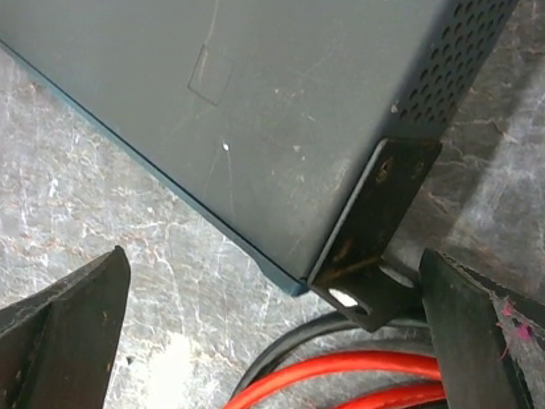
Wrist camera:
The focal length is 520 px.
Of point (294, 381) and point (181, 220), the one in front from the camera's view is point (294, 381).
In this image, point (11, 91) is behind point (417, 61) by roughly 17.1 cm.
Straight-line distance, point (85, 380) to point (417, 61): 10.2 cm.
